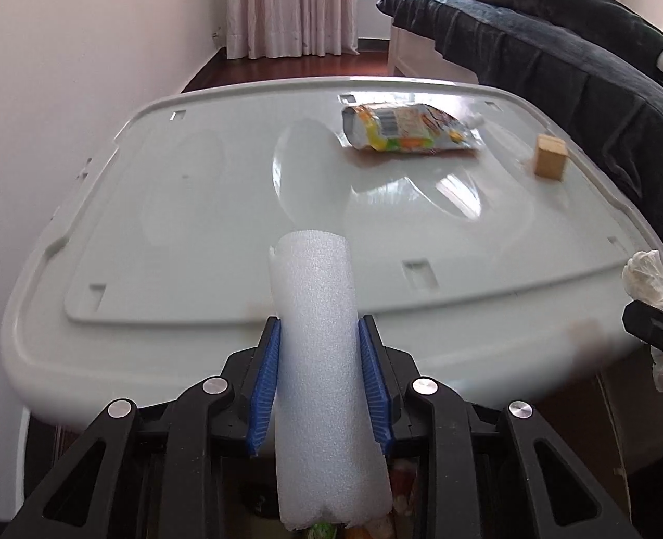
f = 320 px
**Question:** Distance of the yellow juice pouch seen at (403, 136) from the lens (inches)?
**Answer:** 10.8 inches

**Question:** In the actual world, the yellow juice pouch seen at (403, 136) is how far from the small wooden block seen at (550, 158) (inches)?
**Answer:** 6.5 inches

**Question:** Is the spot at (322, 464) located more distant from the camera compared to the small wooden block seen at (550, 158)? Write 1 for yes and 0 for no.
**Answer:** 0

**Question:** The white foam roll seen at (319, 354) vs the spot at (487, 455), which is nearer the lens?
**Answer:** the spot at (487, 455)

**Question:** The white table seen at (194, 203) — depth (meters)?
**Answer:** 0.243 meters

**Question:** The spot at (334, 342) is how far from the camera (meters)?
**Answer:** 0.110 meters

